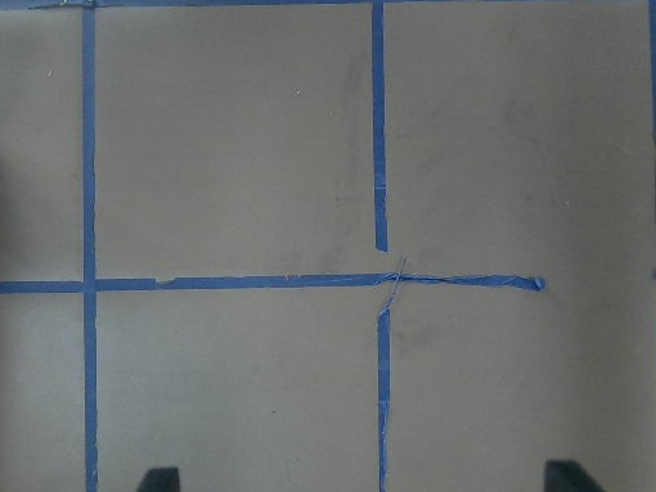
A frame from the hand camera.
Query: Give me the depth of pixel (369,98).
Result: 50.7 cm
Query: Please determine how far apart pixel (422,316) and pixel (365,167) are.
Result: 13.4 cm
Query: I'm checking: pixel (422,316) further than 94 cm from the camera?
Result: No
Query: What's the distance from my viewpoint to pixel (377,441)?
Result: 49.8 cm
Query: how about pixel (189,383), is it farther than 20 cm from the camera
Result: Yes
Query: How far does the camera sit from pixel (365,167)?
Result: 50.5 cm
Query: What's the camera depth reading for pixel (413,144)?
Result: 50.7 cm
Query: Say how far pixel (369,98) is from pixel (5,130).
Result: 30.6 cm
